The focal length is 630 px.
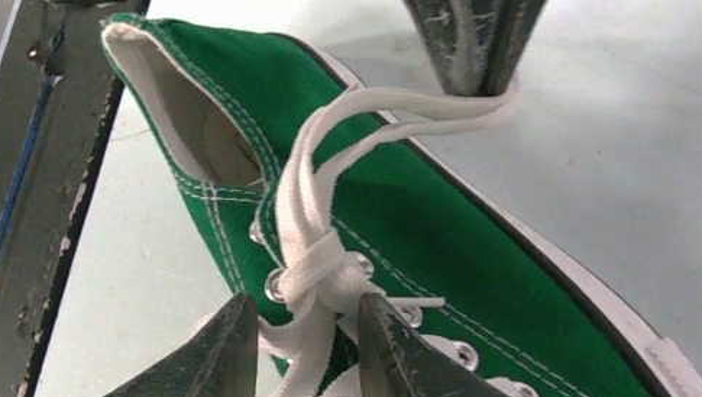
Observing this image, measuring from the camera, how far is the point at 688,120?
182 mm

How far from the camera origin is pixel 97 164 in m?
0.314

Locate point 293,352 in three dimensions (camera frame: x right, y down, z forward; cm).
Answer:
(-1.4, 3.8, 15.1)

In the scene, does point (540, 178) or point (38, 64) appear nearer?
point (540, 178)

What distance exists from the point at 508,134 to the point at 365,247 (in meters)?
0.067

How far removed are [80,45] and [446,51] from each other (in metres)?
0.267

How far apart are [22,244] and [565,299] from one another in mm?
287

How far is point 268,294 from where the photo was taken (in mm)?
162

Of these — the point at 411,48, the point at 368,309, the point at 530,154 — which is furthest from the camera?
the point at 411,48

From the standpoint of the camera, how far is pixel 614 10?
0.201m

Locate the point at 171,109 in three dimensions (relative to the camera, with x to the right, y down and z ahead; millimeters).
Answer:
(-59, -29, 203)

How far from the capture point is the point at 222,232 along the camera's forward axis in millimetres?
173

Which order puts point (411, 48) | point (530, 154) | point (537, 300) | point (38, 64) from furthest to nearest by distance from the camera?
point (38, 64), point (411, 48), point (530, 154), point (537, 300)

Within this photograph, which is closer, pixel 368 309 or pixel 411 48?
pixel 368 309

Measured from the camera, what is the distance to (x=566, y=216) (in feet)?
0.627

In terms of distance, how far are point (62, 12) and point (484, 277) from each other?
0.312 metres

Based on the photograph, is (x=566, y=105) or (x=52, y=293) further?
(x=52, y=293)

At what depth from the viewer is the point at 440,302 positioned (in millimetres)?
164

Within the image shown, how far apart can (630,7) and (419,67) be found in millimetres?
70

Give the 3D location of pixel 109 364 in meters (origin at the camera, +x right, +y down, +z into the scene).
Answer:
(-0.110, 0.076, 0.273)

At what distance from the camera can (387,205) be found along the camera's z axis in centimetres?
18.1

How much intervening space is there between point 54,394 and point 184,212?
113mm

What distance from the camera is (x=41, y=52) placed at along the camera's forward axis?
35.7 cm
